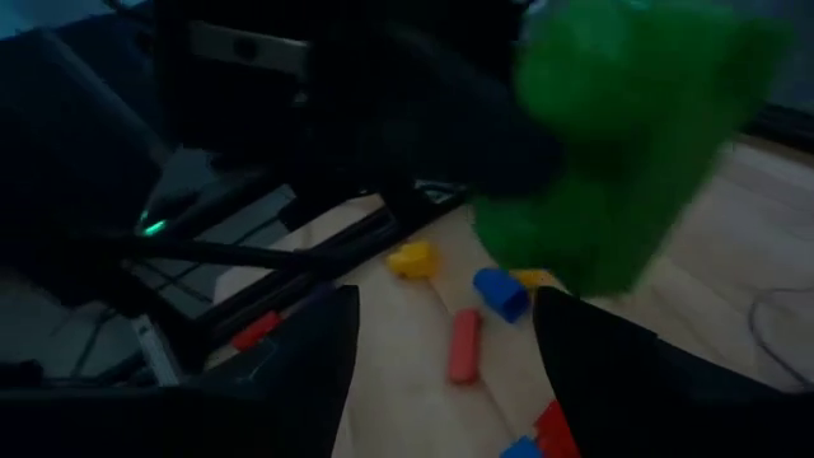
- in-plane offset from the gripper's centerline to the red block at x=464, y=349: Right 4.1 cm, down 18.9 cm.
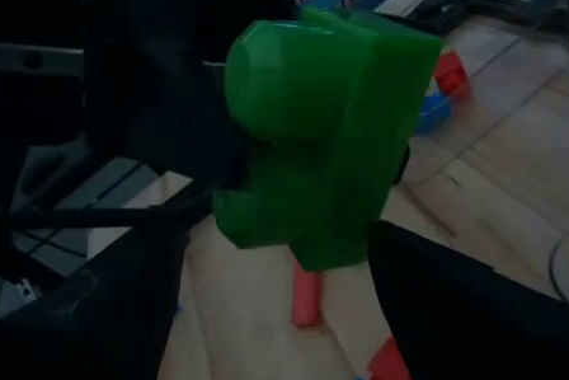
- in-plane offset from the gripper's centerline to the green block at x=328, y=73: Right 0.7 cm, up 4.4 cm.
